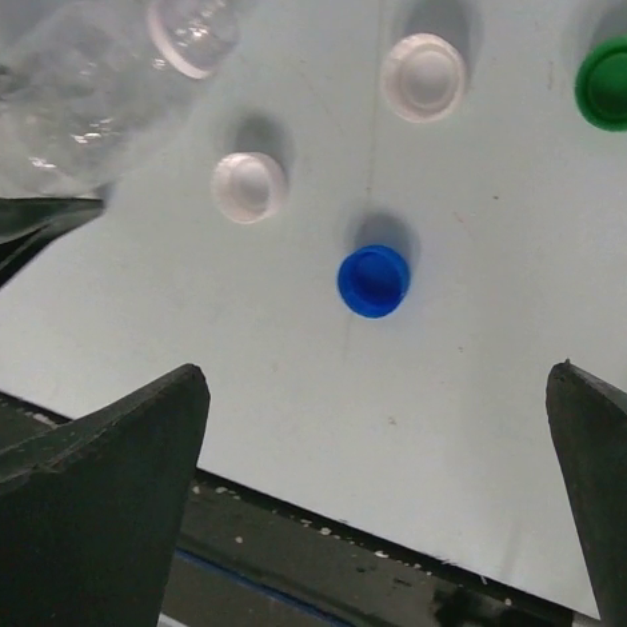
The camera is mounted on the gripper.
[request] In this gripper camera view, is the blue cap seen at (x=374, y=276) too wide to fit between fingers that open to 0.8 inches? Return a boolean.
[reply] True
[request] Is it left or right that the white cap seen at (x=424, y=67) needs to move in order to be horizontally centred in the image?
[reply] Left
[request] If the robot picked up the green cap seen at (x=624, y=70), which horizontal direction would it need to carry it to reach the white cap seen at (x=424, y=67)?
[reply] Left
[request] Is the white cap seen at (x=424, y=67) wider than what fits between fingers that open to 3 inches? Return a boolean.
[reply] False
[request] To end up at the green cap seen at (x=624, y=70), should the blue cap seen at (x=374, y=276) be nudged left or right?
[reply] Right
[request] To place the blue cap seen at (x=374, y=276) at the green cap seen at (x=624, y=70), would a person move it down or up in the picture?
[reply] Up
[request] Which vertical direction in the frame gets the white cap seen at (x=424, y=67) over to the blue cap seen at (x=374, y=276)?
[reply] Down
